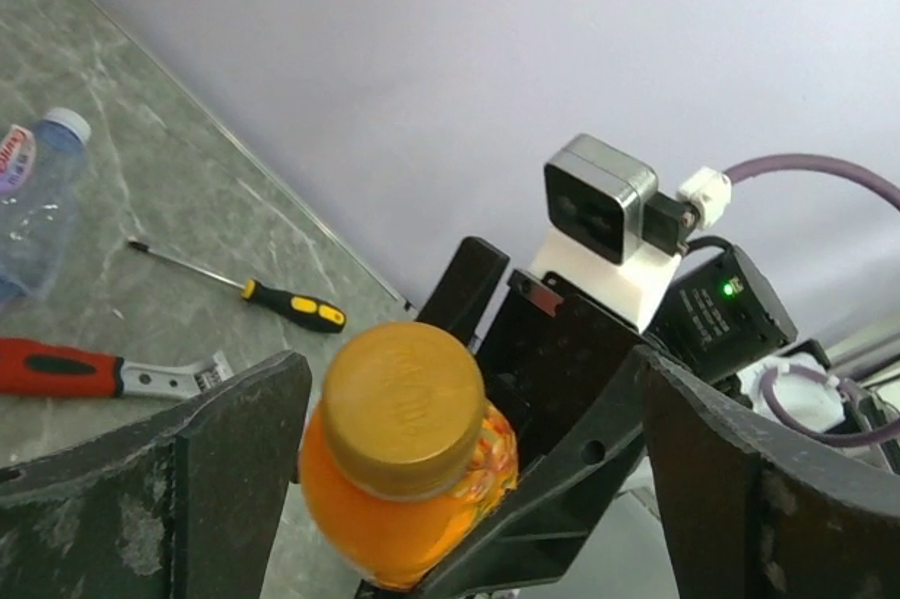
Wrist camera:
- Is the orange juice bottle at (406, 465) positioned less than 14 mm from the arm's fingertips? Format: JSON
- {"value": false}
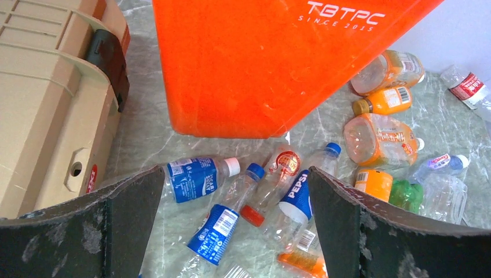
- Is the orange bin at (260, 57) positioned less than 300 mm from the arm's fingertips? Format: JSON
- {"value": true}
